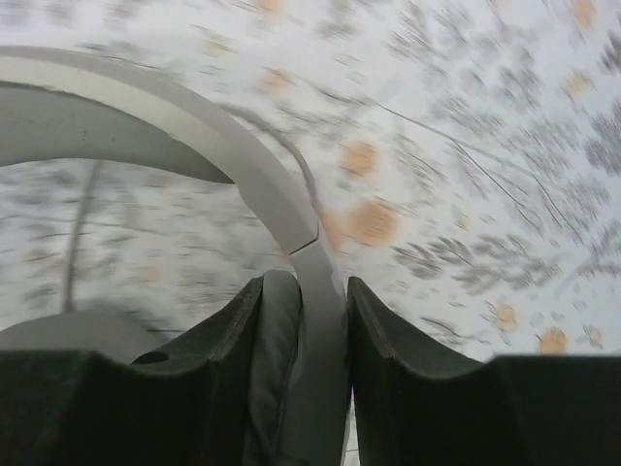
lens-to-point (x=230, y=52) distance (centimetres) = 22
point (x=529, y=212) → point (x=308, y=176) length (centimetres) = 14
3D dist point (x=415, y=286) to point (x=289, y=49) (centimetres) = 16
